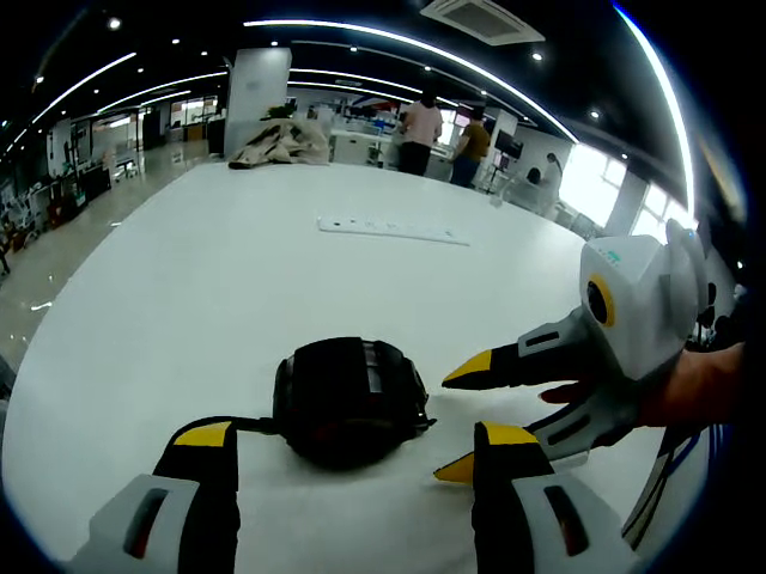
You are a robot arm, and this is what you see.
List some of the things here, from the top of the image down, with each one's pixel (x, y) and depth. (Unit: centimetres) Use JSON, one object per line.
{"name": "beige cloth", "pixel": [278, 140], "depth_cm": 81.5}
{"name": "white power strip", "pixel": [327, 224], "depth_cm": 41.4}
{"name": "black headlamp", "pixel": [346, 402], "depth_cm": 10.8}

